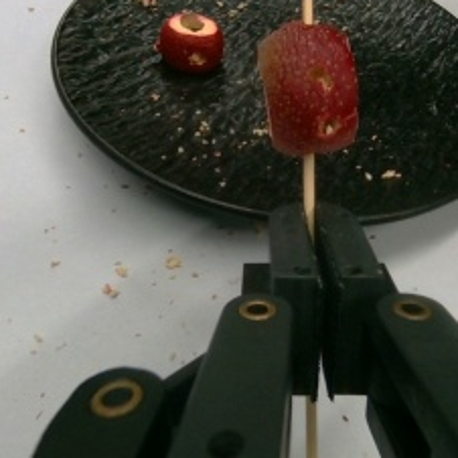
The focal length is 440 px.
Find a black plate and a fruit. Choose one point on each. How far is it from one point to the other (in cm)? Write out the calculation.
Black plate: at (179, 124), depth ≈ 17.7 cm
Fruit: at (189, 45), depth ≈ 19.2 cm
Difference across the image ≈ 3.8 cm
Depth difference = 19.2 − 17.7 = 1.5 cm
Straight-line distance = √(difference across the image² + depth difference²) = √(3.8² + 1.5²) = 4.1 cm
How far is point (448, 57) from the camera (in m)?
0.227
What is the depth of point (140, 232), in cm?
15.9
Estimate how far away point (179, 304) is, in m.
0.144
